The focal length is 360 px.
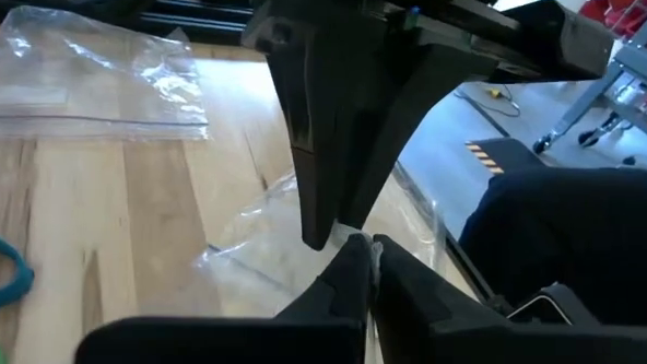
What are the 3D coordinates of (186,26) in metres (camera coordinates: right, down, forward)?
(-0.158, -0.179, 0.412)

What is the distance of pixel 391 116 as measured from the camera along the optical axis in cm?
11.6

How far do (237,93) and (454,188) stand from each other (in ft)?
3.82

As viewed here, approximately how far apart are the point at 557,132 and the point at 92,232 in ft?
6.73

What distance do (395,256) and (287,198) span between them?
0.695ft

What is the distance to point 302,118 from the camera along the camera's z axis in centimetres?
12.7

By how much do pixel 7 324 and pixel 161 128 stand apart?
173mm

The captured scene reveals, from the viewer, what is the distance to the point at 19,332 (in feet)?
0.58

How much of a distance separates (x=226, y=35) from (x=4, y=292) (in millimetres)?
348

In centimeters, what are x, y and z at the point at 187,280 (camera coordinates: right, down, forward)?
(-8.4, 6.1, 21.9)

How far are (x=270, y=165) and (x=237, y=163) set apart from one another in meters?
0.03

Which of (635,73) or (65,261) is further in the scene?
(635,73)

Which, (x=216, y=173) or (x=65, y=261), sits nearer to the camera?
(x=65, y=261)

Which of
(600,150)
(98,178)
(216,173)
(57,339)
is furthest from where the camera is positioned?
(600,150)

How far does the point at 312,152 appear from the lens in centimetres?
11.5

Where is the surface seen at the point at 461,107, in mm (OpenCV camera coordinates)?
(759, -408, 1919)

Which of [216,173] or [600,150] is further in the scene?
[600,150]

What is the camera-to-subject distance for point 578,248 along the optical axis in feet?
1.68

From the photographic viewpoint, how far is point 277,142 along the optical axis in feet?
1.11

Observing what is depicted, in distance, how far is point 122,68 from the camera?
1.104 ft

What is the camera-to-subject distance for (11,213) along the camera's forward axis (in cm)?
21.9

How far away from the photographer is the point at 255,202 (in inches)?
10.99

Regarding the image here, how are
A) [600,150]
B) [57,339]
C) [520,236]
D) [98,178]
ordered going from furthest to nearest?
[600,150] → [520,236] → [98,178] → [57,339]
